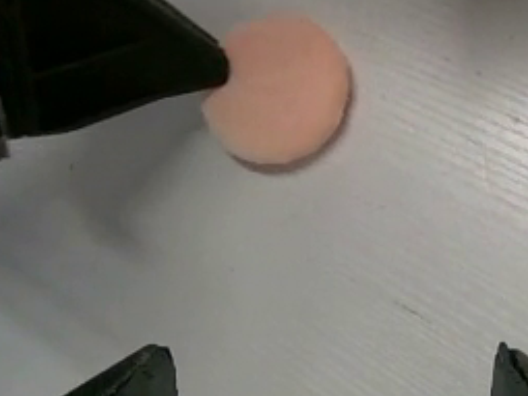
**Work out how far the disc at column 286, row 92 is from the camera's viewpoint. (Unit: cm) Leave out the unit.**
31.8

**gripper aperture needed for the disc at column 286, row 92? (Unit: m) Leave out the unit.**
0.051

